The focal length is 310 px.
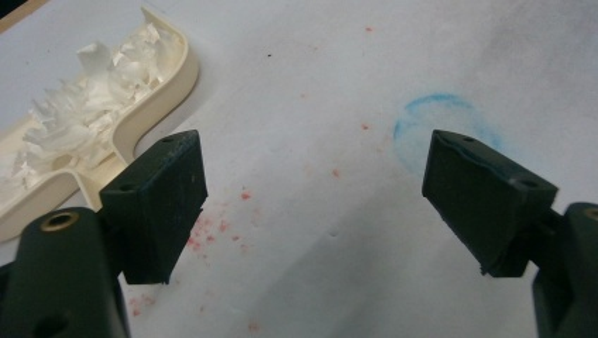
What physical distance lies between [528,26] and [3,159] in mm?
311

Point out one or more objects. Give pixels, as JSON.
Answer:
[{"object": "faint blue ring", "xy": [444, 127]}]

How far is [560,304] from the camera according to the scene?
0.202ft

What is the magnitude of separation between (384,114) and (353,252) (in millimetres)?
72

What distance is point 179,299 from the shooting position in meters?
0.137

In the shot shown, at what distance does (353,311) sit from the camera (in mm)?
119

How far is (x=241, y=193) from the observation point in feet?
0.507

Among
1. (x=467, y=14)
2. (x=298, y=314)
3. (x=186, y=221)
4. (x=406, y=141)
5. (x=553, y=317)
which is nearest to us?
(x=553, y=317)

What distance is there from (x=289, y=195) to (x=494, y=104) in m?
0.107

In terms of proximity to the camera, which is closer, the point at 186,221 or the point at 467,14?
the point at 186,221

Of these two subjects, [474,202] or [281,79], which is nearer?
[474,202]

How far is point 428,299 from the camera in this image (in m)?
0.115

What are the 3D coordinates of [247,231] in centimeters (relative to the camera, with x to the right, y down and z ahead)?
(-2.4, 2.9, 14.4)

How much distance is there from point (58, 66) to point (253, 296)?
0.256m

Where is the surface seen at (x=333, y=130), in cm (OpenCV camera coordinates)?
(1.8, -2.0, 16.0)

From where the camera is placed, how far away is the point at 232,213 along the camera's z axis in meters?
0.151

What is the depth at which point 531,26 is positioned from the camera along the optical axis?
16.1 cm

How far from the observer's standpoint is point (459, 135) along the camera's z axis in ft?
0.313
